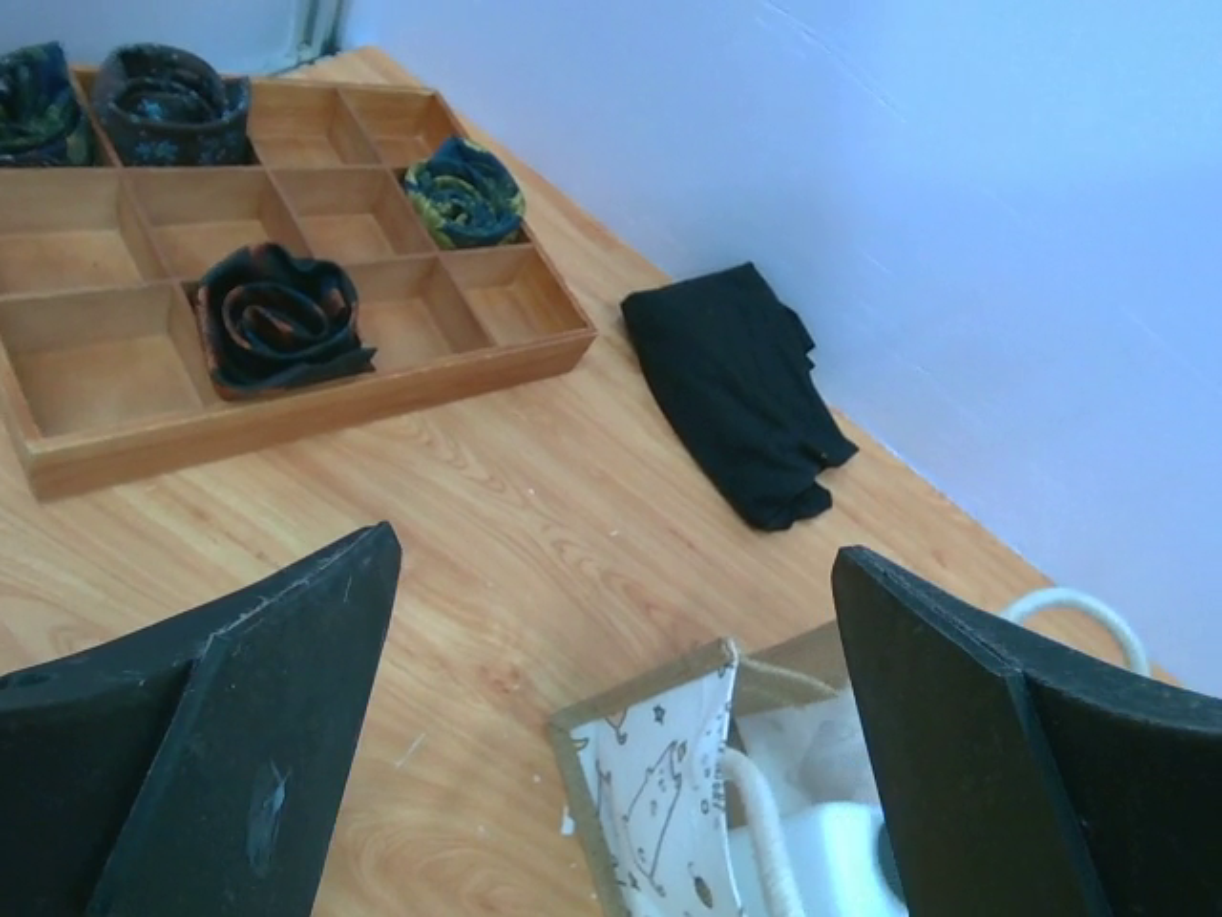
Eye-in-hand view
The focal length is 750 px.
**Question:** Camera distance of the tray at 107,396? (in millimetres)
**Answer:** Estimated at 395 mm.

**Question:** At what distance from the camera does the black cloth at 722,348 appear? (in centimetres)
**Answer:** About 61.5 cm from the camera.

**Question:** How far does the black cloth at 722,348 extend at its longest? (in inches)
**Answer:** Maybe 8.7 in.

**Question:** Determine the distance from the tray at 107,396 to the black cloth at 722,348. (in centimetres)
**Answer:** Around 42.4 cm, point to point.

